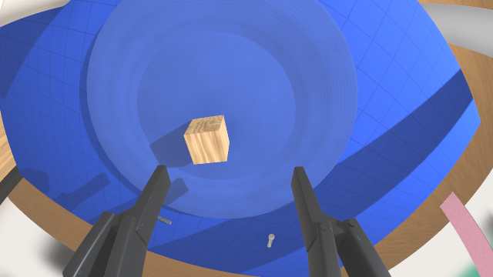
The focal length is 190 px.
- Side offset from my fingertips to the bolt located at (271, 238) in centimetres?
- 5 cm to the right
- Is the cube right of the gripper or left of it?
- left
- How far would the fingers have to move in a straight line to touch the plate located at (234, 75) in centimetres?
- 8 cm
- to get to pixel (209, 39), which way does the gripper go and how far on each axis
(Unit: centimetres)
- 2 cm to the left, 8 cm up, 6 cm forward
- Relative to the gripper, how far over to the left or right is pixel (254, 217) in centimetres?
- 2 cm to the right
- Give the distance from the end effector fingertips to pixel (137, 138). (Unit: centimetres)
- 12 cm
- Along the approach direction, how far is the cube past the fingertips in centimetres?
- 3 cm
